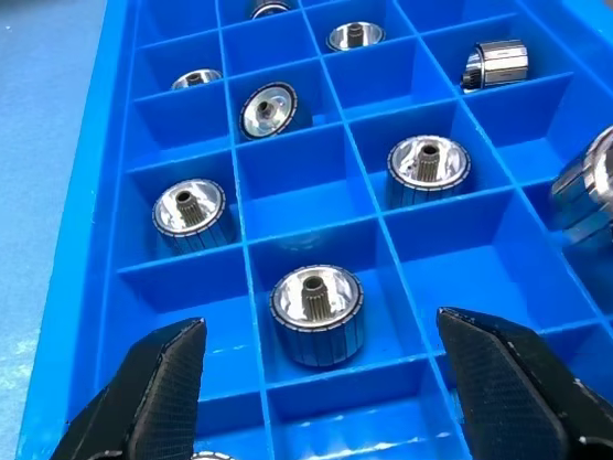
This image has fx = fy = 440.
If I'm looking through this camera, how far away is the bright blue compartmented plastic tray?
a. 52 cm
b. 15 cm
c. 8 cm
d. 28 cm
b.
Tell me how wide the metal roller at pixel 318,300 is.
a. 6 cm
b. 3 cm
b.
